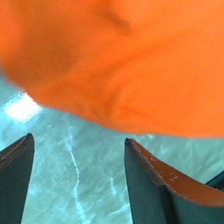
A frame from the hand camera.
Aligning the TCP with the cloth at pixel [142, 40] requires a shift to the right.
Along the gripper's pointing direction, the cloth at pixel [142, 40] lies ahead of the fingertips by 12.5 centimeters.
